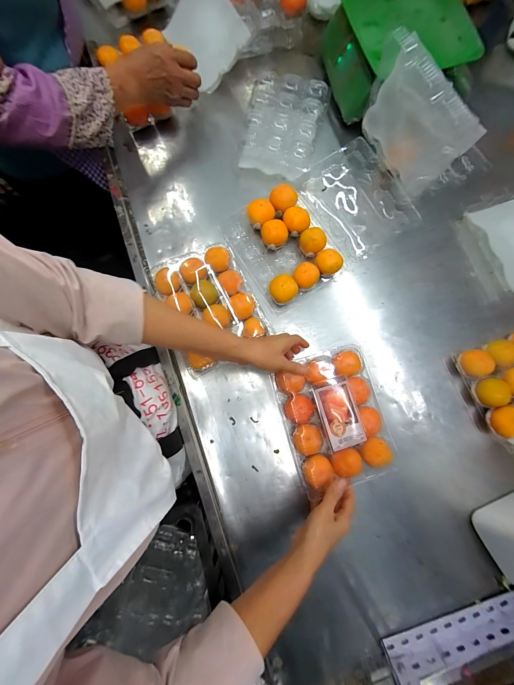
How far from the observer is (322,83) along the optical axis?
550 mm

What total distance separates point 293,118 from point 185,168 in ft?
0.837

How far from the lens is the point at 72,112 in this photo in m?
0.418

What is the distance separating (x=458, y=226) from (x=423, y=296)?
0.179 meters

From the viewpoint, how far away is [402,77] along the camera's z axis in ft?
1.323

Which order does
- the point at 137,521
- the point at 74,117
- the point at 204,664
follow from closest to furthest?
1. the point at 137,521
2. the point at 204,664
3. the point at 74,117

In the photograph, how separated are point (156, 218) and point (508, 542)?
0.823 metres

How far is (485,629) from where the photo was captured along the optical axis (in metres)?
0.400

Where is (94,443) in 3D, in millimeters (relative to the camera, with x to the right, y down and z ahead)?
(-130, 81, 206)

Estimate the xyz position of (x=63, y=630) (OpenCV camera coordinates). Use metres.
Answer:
(-0.121, 0.180, 0.161)

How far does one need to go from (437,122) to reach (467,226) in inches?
9.27

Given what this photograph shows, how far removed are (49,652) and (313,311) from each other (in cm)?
50.0

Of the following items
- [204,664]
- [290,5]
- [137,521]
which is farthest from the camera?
[290,5]

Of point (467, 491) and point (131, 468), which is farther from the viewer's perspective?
point (467, 491)

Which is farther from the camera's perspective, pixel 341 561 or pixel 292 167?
pixel 292 167

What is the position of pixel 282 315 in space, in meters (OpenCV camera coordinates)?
(0.051, -0.055, 0.518)

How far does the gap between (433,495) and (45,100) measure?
0.895 m

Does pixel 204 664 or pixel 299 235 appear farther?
pixel 299 235

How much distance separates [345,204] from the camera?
1.799 ft

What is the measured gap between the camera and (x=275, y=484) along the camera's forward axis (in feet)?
1.511

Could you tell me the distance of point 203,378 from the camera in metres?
0.493

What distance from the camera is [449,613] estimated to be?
0.418 metres

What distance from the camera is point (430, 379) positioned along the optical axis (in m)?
0.487
